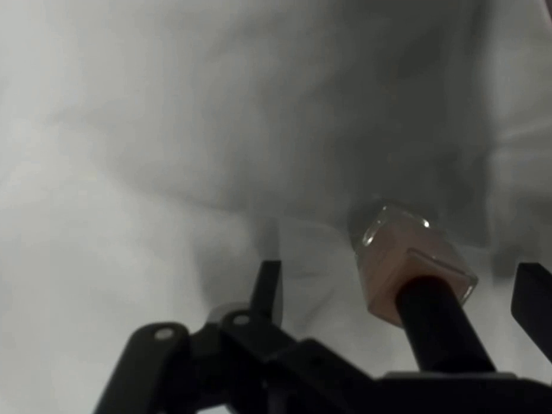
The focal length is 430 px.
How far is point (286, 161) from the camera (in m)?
0.160
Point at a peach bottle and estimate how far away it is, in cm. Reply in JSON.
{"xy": [401, 252], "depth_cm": 14.0}
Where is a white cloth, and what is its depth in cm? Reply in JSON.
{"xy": [84, 207], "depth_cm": 16.5}
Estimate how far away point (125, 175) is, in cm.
16.1
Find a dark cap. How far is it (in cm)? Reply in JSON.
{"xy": [437, 323], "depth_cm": 12.1}
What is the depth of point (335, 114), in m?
0.154
